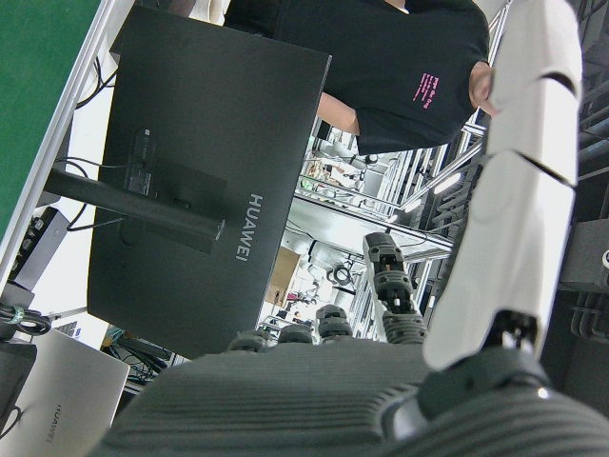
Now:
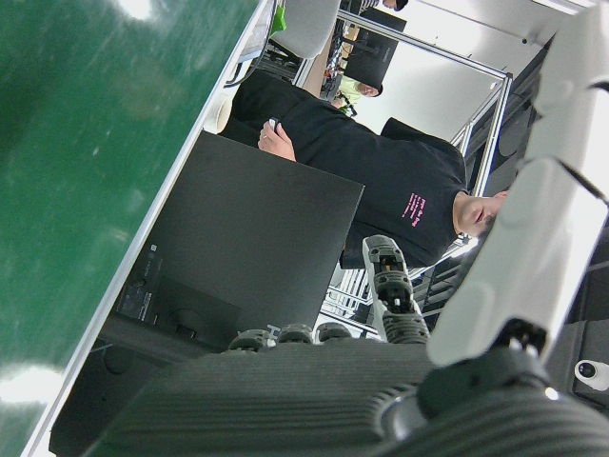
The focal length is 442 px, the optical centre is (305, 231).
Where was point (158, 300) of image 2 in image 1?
[157, 179]
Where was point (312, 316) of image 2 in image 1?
[290, 185]
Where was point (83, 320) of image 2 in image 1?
[35, 140]
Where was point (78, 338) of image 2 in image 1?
[35, 155]
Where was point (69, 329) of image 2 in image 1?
[23, 144]
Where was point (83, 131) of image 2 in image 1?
out of view
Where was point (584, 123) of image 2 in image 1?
moved
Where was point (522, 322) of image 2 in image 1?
on the gripper
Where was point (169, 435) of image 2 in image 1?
on the gripper
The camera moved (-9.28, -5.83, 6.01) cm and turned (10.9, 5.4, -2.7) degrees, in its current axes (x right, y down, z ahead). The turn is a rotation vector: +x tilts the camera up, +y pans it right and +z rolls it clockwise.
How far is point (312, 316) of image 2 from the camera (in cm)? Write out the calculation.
Same point in image 1: (290, 185)
Lens distortion: small
With the camera's turn undone = (290, 185) rotated by (-10.9, -5.4, 2.7) degrees = (248, 268)
Shift in x = 248 - 312 = -64 px
Pixels from centre = 248 - 305 = -57 px
Depth = (focal length · move right - pixels from centre · move ahead) / shift = (442 · (-9.28) - (-57) · 6.01) / (-64) = (-4101.76 - (-342.57)) / (-64) = -3759.19 / (-64) = 58.7 cm
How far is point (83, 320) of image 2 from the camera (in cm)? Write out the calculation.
Same point in image 1: (35, 140)
Lens distortion: small
With the camera's turn undone = (35, 140) rotated by (-10.9, -5.4, 2.7) degrees = (-15, 208)
Shift in y = 208 - 320 = -112 px
Pixels from centre = 208 - 231 = -23 px
Depth = (focal length · move down - pixels from centre · move ahead) / shift = (442 · (-5.83) - (-23) · 6.01) / (-112) = (-2576.86 - (-138.23)) / (-112) = -2438.63 / (-112) = 21.8 cm
